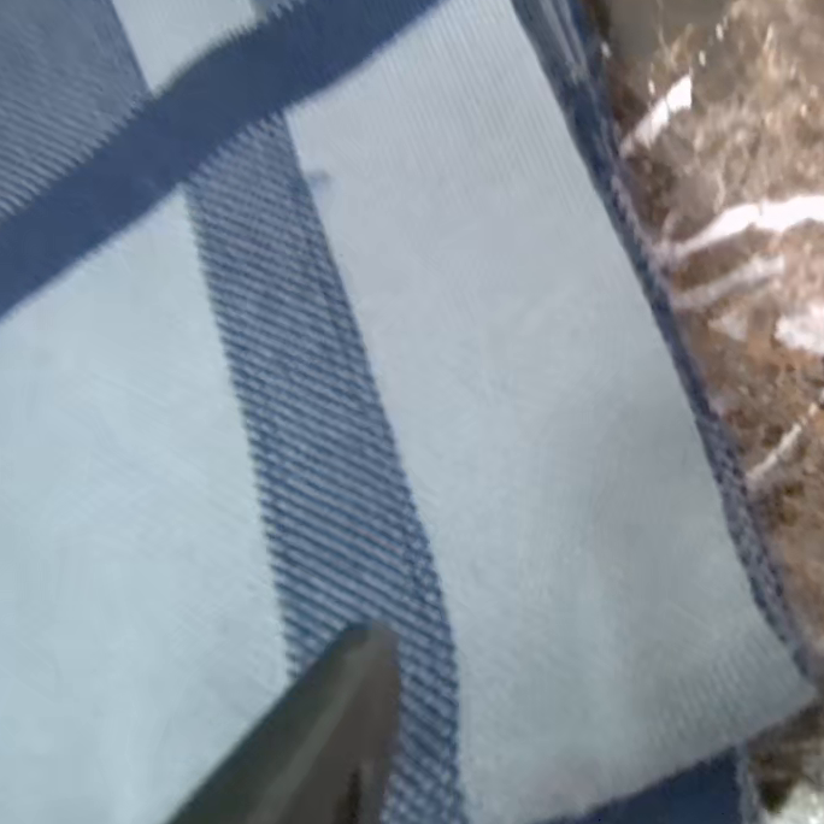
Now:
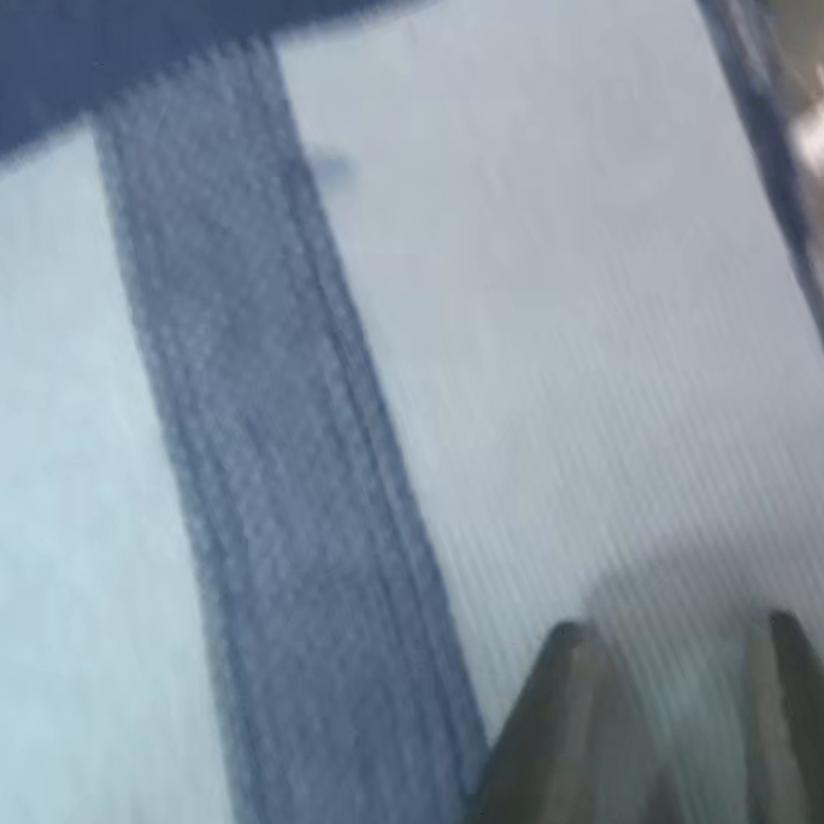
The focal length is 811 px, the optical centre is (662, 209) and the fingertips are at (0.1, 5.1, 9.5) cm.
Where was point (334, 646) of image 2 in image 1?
[334, 490]
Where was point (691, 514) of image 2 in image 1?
[541, 360]
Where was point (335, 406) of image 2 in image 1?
[327, 330]
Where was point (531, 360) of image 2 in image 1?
[439, 277]
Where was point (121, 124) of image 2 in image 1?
[199, 183]
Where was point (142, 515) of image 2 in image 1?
[220, 429]
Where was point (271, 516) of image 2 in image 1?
[294, 411]
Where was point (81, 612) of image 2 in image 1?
[188, 501]
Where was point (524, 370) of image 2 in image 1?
[435, 284]
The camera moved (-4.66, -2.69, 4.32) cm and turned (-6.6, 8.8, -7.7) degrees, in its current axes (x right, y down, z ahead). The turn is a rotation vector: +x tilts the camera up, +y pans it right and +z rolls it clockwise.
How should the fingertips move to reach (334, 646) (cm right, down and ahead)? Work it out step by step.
Match in image 1: (334, 490)
Lens distortion: small
Corrected for the turn = (334, 490) rotated by (6.6, -8.8, 7.7) degrees = (160, 351)
Parallax in y = 351 - 646 = -295 px
Pixels from centre = 351 - 209 = 142 px
Depth = (focal length × move down - pixels from centre × move ahead) / parallax = (811 × (-2.69) - 142 × 4.32) / (-295) = (-2181.59 - 613.44) / (-295) = -2795.03 / (-295) = 9.5 cm
Right of the camera ≈ -3.8 cm
Down from the camera ≈ 4.8 cm
From the fingertips = (right, down, depth) - fingertips = (-3.8, 4.8, 9.5) - (0.1, 5.1, 9.5) = (-3.9, -0.3, 0.0) cm
If I closed now, would that point be between the fingertips? maybe
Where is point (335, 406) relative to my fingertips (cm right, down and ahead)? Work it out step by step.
Match in image 1: (327, 330)
Lens distortion: small
Corrected for the turn = (327, 330) rotated by (6.6, -8.8, 7.7) degrees = (165, 184)
Parallax in y = 184 - 406 = -222 px
Pixels from centre = 184 - 209 = -25 px
Depth = (focal length × move down - pixels from centre × move ahead) / parallax = (811 × (-2.69) - (-25) × 4.32) / (-222) = (-2181.59 - (-108)) / (-222) = -2073.59 / (-222) = 9.3 cm
Right of the camera ≈ -3.8 cm
Down from the camera ≈ 2.1 cm
From the fingertips = (right, down, depth) - fingertips = (-3.8, 2.1, 9.3) - (0.1, 5.1, 9.5) = (-3.9, -3.0, -0.2) cm
If I closed now, would that point be between the fingertips? no
